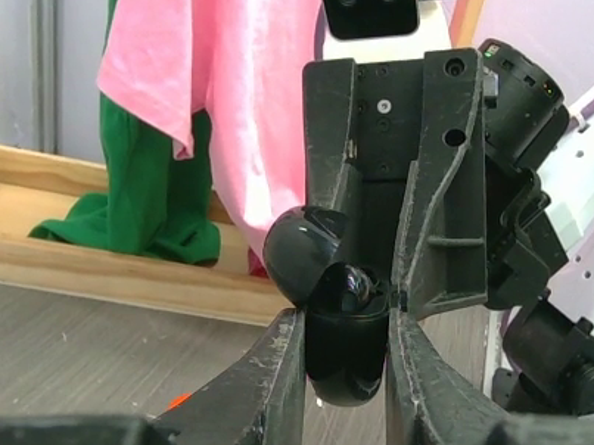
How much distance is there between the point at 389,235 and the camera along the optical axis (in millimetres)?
235

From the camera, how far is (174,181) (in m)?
0.67

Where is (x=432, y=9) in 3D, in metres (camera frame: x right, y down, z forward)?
(0.060, -0.093, 0.253)

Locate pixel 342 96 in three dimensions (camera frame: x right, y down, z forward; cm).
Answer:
(1.9, -5.0, 23.2)

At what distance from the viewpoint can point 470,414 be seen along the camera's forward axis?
7.8 centimetres

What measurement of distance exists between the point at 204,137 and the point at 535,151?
1.310ft

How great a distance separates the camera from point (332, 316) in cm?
13.5

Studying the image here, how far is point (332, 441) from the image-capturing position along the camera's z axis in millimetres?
486

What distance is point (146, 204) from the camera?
23.31 inches

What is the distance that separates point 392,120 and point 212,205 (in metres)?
0.57

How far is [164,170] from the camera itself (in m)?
0.60

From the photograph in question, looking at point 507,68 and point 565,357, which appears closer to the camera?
point 507,68

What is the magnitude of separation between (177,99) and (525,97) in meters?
0.27

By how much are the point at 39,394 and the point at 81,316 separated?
114mm

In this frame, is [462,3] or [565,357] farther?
[462,3]

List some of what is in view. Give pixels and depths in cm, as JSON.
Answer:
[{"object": "case", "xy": [344, 321], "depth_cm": 13.3}, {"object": "green garment", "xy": [143, 204], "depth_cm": 58.8}]

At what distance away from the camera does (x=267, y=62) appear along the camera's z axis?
0.52m

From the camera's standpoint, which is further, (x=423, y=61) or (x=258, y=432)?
(x=423, y=61)
